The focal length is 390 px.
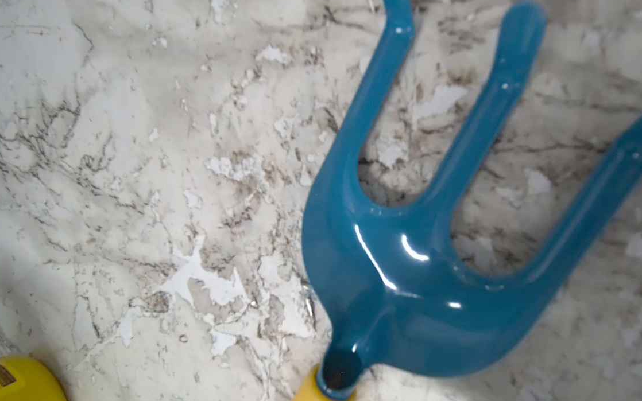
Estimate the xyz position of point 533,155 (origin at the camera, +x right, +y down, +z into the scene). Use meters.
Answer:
(0.054, -0.010, 0.093)

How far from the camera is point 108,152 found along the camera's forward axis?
0.589 ft

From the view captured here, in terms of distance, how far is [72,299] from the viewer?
0.688ft

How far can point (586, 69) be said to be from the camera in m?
0.085

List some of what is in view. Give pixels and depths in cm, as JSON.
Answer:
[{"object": "rake", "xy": [426, 230], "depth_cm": 10.4}]

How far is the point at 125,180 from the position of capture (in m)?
0.176

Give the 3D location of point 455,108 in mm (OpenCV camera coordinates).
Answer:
(36, -23, 101)

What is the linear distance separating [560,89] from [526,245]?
1.44 inches

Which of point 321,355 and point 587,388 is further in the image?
point 321,355

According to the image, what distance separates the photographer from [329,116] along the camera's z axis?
0.120m

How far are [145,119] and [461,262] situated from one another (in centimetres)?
13.4

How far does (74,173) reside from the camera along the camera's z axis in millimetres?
194

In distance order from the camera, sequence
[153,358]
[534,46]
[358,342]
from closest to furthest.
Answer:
[534,46], [358,342], [153,358]

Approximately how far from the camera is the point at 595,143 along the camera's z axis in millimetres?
86

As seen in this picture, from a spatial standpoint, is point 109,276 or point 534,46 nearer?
point 534,46

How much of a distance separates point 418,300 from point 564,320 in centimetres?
3.7

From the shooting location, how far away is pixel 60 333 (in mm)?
221

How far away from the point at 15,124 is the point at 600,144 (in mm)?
258
